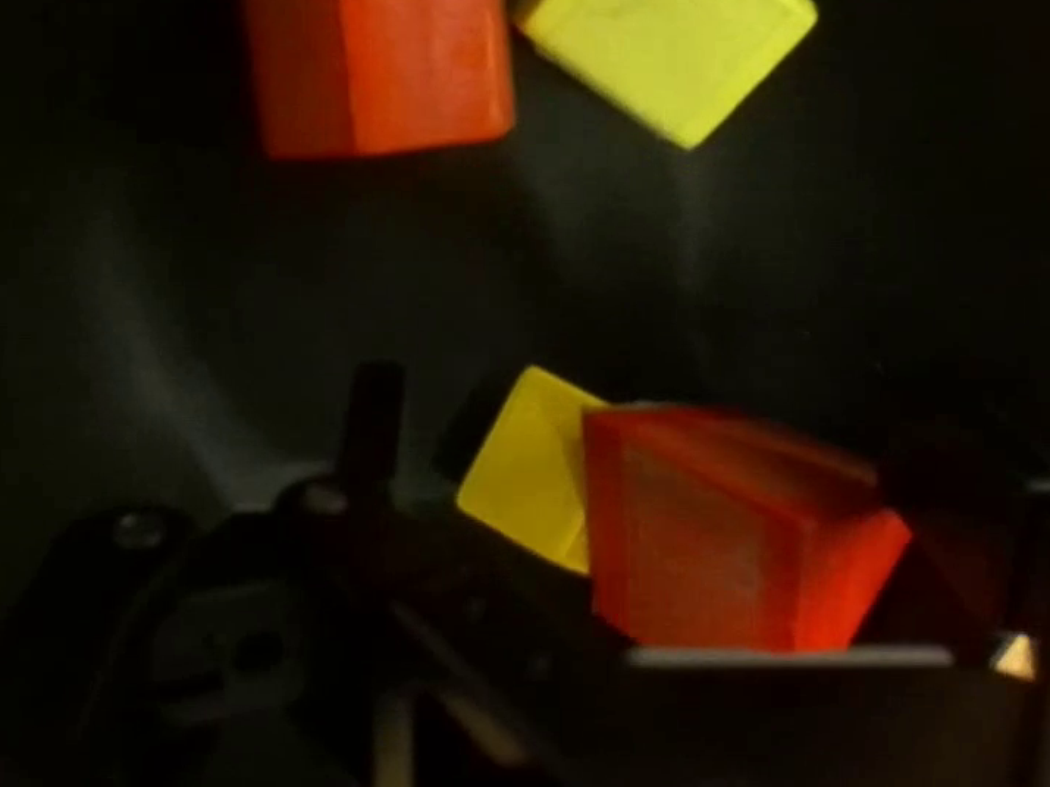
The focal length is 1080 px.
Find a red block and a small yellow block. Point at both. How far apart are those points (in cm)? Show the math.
Red block: pixel (378, 31), depth ≈ 14.0 cm
Small yellow block: pixel (520, 494), depth ≈ 18.8 cm
Difference in the image plane ≈ 7.1 cm
Depth difference = 18.8 − 14.0 = 4.8 cm
Straight-line distance = √(difference in the image plane² + depth difference²) = √(7.1² + 4.8²) = 8.6 cm
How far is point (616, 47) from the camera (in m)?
0.152
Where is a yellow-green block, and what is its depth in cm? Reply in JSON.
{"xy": [658, 6], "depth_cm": 14.9}
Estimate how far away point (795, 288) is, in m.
0.186
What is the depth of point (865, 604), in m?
0.164
